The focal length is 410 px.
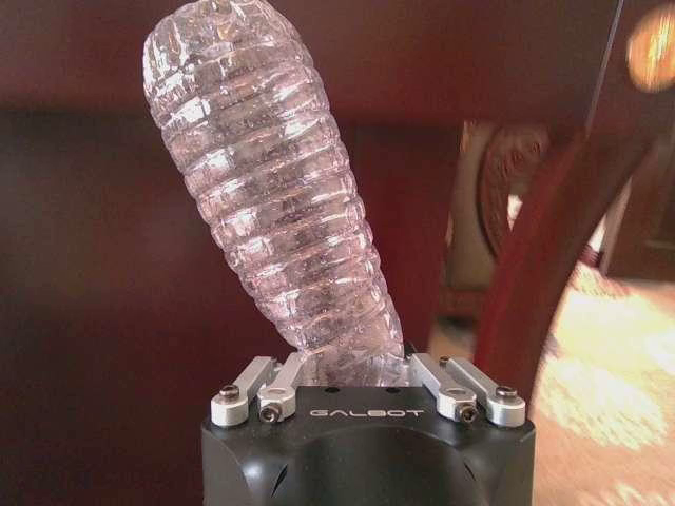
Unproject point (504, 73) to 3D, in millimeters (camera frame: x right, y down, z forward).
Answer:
(117, -124, 278)

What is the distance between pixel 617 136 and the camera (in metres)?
0.302

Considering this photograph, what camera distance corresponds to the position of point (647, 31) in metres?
0.270

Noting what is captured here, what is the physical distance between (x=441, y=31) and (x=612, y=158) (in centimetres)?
16.9

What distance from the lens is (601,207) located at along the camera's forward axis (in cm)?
34.5

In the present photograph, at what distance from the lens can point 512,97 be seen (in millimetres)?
284

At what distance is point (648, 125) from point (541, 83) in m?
0.091

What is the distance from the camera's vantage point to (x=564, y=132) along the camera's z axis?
30.1cm

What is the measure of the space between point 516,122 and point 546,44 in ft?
0.169

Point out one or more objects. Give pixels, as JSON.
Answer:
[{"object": "clear ribbed plastic bottle", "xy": [265, 179]}]

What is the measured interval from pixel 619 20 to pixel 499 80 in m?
0.082

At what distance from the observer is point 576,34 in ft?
0.884

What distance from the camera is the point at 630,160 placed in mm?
316

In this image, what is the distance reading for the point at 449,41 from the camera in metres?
0.268

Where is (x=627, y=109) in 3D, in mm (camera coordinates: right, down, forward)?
(210, -104, 291)
